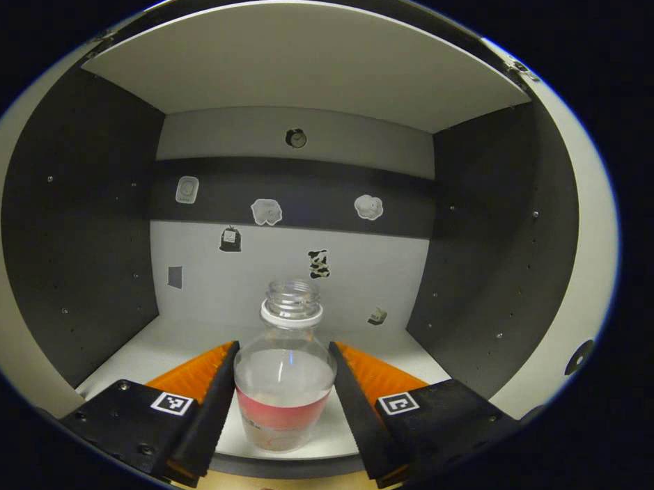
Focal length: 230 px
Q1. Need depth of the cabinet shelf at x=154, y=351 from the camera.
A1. 204 millimeters

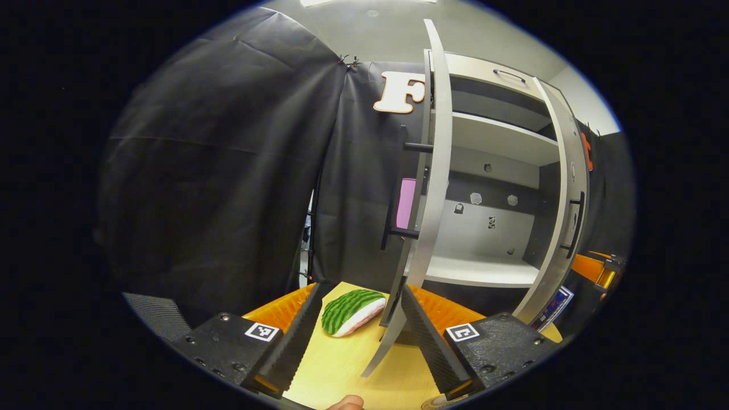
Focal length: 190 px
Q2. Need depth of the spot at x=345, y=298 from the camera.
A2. 519 millimeters

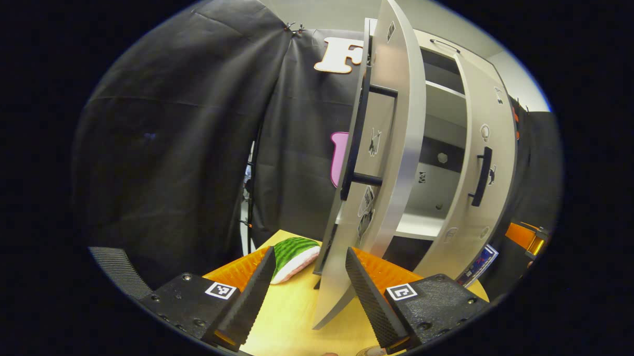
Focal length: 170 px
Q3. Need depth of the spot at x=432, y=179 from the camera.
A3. 540 millimeters

